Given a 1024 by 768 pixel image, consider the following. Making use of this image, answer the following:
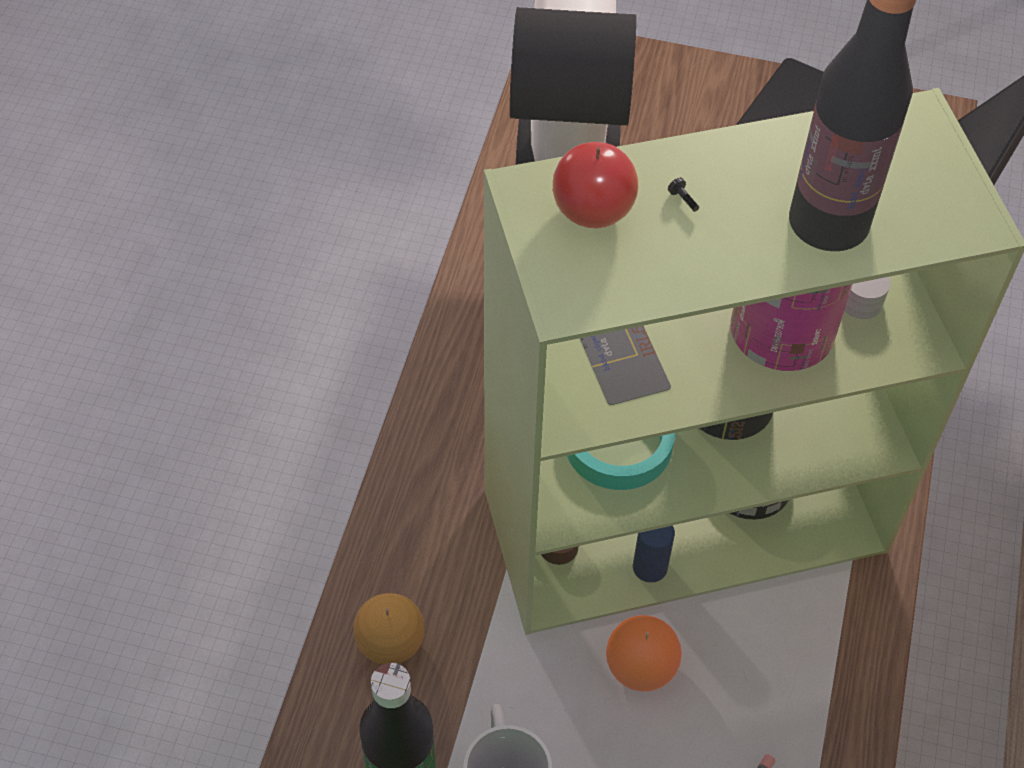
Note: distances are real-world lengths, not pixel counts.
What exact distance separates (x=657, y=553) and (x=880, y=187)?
481mm

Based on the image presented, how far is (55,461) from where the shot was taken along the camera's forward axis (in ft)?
7.651

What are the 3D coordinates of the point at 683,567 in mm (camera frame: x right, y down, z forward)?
(165, 177, 1517)

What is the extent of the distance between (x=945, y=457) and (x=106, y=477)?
124.8 centimetres

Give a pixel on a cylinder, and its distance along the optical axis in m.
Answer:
[653, 554], 1.459 m

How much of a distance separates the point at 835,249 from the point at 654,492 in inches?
13.04

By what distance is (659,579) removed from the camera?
1505 millimetres

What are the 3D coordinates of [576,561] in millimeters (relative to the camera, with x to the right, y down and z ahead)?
(62, 171, 1519)

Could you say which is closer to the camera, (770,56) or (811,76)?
(811,76)

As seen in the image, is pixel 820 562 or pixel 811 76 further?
pixel 811 76

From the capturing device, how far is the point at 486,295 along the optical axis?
4.238ft

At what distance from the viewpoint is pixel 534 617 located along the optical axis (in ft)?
4.871

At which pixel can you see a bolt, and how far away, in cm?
[680, 190], 115.6 cm

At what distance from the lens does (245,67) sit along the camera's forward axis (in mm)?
2794

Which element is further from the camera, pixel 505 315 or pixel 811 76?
pixel 811 76

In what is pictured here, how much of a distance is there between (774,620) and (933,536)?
34.20 inches

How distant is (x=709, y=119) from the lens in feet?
6.095

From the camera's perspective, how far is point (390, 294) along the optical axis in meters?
2.515

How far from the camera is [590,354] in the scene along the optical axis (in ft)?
4.178
